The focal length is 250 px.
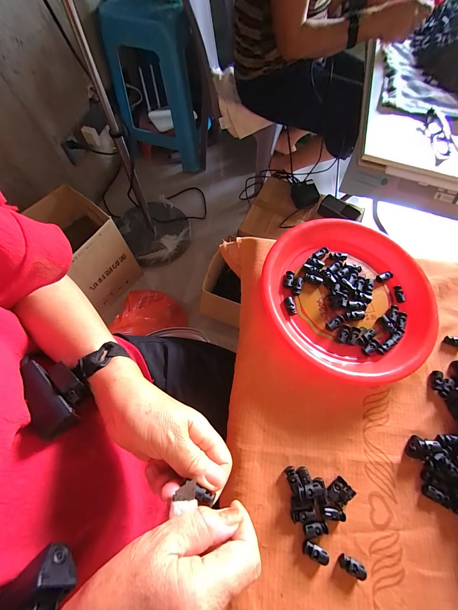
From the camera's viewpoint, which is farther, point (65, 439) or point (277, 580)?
point (277, 580)

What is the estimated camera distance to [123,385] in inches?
9.03

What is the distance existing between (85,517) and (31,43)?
1042 mm

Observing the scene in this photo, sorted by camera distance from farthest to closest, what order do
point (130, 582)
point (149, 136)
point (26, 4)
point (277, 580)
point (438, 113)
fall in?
point (149, 136) > point (26, 4) > point (438, 113) > point (277, 580) > point (130, 582)

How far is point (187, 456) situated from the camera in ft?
0.681

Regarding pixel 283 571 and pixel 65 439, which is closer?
pixel 65 439

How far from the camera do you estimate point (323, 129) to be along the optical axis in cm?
92.0

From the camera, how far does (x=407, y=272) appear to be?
39.4 cm

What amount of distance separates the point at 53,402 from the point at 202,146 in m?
1.367

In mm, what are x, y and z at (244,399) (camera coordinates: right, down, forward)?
(22, 128, 336)

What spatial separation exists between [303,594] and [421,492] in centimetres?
18.2

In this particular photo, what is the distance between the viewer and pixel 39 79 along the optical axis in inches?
27.53

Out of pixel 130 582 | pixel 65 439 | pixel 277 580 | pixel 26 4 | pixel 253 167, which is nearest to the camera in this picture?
pixel 130 582

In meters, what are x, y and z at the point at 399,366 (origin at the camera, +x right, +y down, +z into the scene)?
(0.231, 0.084, 0.334)

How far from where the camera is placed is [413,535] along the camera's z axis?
0.290 metres

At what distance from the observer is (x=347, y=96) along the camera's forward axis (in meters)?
0.802

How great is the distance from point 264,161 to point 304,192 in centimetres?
33.8

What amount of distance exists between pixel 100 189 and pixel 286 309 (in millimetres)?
1054

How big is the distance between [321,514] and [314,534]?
2.1cm

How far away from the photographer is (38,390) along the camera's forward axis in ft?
0.723

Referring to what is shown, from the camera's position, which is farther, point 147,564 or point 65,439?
point 65,439

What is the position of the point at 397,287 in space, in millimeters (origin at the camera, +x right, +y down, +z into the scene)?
(269, -28, 394)

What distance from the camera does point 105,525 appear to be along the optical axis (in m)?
0.236
